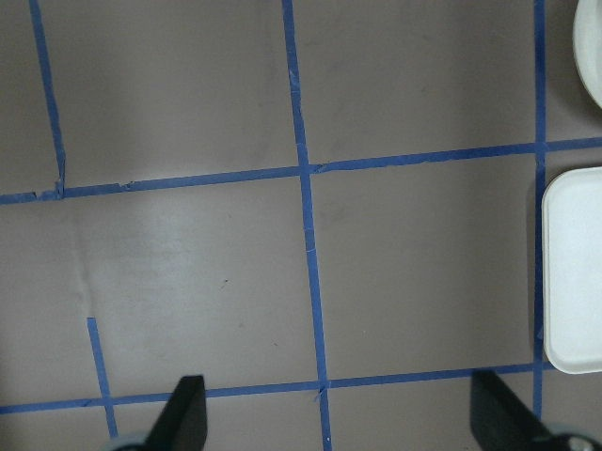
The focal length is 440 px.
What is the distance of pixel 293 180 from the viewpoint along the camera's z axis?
1.462 feet

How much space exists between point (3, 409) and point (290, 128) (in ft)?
1.501

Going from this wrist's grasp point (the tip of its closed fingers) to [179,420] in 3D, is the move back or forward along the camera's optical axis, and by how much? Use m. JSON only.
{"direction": "back", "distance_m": 0.043}

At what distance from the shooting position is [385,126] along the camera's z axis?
43.4cm

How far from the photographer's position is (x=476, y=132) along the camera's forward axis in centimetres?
43.4

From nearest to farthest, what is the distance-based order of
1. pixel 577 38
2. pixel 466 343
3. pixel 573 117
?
pixel 577 38
pixel 573 117
pixel 466 343

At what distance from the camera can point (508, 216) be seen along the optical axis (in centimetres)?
45.1

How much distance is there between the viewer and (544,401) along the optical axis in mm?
493

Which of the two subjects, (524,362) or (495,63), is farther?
(524,362)

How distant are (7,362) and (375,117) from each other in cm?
48.4

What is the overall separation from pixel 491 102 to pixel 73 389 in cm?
54.4

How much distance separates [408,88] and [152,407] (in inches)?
17.43

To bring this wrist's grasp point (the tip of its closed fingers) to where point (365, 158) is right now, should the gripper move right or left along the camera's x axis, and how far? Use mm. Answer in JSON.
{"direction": "right", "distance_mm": 52}

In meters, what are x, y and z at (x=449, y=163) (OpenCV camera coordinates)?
(0.148, -0.064, 0.441)

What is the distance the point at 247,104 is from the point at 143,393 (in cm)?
33.9

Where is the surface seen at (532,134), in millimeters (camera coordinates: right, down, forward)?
(230, -92, 434)

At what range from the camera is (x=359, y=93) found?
1.403ft

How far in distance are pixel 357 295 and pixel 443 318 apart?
97mm

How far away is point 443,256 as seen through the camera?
1.511 feet

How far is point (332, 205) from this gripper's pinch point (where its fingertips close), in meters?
0.301

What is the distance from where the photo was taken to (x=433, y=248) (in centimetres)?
45.9

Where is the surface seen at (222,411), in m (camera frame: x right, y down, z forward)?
(-0.091, 0.211, 0.499)

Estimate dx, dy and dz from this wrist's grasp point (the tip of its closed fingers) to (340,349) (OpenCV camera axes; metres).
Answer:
(0.031, 0.077, 0.322)

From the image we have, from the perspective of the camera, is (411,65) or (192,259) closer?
(411,65)

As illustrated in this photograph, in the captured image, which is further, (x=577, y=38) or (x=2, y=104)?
(x=2, y=104)

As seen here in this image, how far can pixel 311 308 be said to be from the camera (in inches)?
18.61

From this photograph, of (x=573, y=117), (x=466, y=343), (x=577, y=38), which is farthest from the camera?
(x=466, y=343)
